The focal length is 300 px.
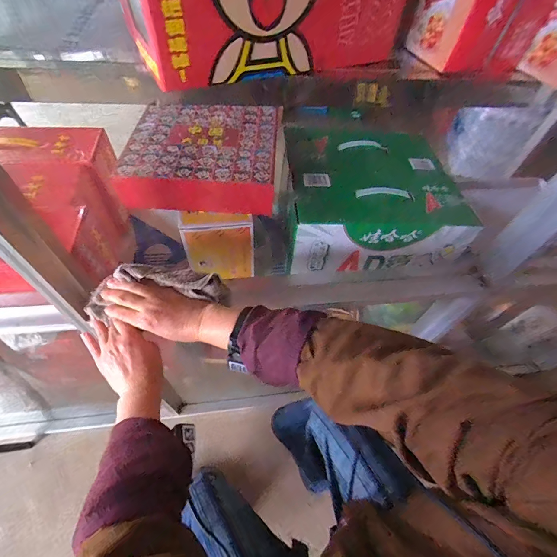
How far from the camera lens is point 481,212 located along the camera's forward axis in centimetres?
104.4

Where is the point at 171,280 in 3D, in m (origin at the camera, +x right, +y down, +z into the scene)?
(-0.151, 0.002, 0.428)

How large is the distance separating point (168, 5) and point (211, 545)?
685 mm

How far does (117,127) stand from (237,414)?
894mm

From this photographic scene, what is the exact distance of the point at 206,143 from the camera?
54.9 cm

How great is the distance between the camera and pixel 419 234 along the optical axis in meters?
0.545

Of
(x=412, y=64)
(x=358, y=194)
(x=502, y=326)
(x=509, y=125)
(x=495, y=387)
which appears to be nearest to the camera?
(x=495, y=387)

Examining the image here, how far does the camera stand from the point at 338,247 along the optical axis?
0.561 m

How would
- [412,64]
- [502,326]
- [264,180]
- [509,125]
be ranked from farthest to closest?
[509,125] > [502,326] > [264,180] > [412,64]

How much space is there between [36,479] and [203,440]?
50.4 centimetres

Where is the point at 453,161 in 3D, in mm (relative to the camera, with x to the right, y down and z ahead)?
(1266, -848, 2201)

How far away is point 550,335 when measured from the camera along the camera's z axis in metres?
1.019

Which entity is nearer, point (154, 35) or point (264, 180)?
point (154, 35)

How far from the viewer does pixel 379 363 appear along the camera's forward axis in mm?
280

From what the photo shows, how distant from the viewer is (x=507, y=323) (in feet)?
3.437

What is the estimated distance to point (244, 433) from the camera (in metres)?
1.018

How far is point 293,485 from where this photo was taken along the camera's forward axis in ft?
3.160

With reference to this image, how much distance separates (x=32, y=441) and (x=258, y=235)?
977mm

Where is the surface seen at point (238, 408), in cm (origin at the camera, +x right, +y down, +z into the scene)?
(-13.9, 45.0, 105.9)

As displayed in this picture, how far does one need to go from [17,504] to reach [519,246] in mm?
1789

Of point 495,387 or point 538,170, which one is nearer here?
point 495,387

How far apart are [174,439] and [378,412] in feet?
0.780

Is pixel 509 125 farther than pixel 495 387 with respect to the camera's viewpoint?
Yes
